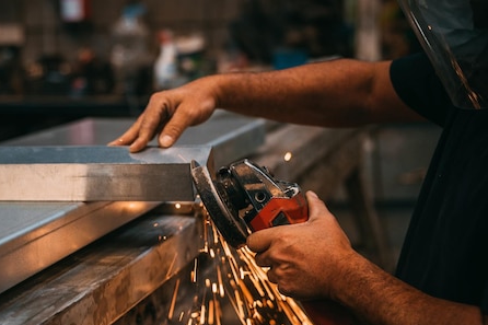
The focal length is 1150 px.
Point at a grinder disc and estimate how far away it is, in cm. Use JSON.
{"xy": [219, 207], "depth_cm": 140.4}
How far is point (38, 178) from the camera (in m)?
1.455
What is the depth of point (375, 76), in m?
1.730
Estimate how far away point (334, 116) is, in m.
1.794
